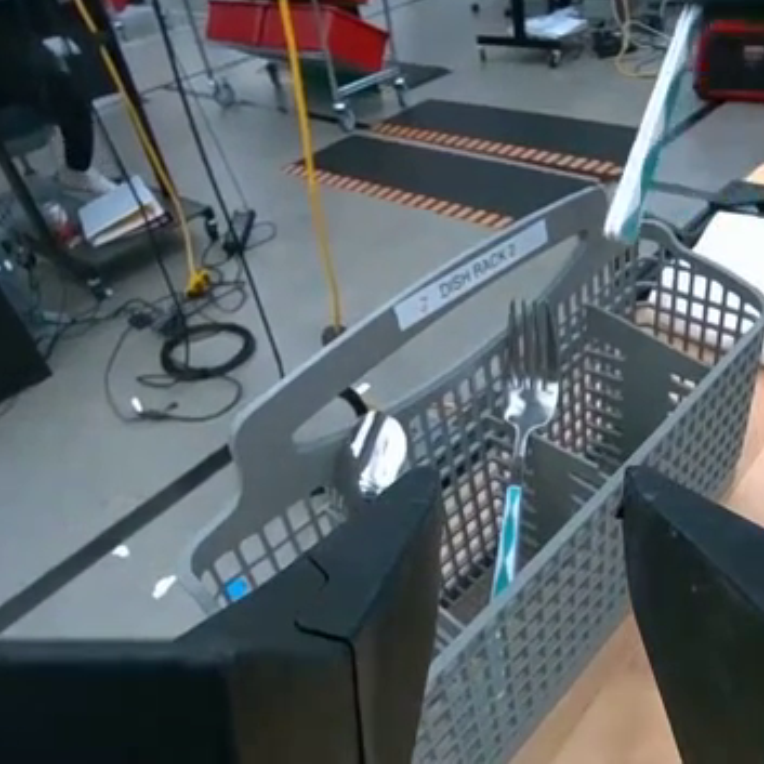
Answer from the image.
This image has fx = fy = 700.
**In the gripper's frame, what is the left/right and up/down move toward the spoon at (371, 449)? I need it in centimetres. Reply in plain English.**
It's 5.4 centimetres left and 7.3 centimetres down.

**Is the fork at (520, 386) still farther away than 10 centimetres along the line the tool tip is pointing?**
Yes.

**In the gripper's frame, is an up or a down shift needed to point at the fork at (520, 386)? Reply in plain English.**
It's down.

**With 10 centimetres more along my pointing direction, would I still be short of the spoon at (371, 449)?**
Yes.

